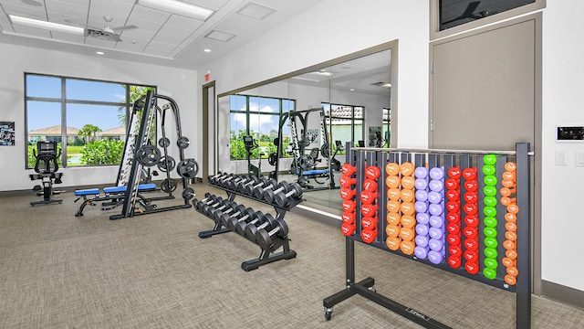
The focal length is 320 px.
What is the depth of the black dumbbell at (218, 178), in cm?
434.0
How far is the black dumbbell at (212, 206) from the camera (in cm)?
387.5
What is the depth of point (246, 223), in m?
3.22
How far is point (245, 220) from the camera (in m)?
3.32
